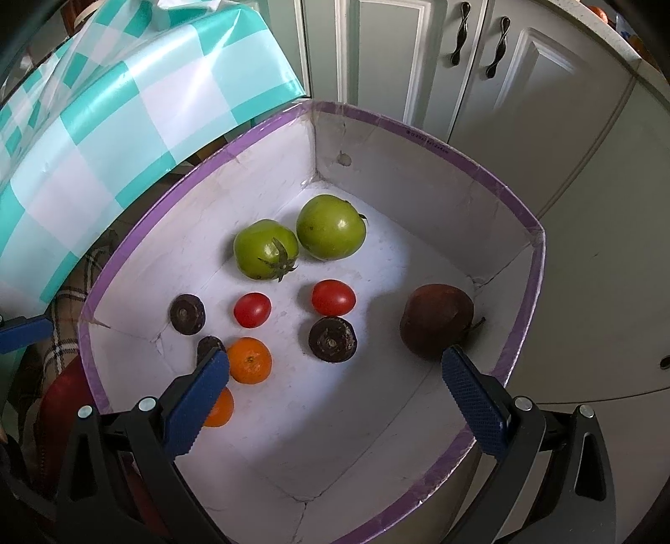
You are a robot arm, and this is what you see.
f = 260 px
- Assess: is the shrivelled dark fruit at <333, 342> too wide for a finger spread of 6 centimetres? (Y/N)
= N.
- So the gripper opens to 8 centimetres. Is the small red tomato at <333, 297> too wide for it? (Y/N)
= N.
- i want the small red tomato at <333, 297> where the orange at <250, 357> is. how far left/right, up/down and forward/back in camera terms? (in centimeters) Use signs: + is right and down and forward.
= -6.6, +4.7, -2.2
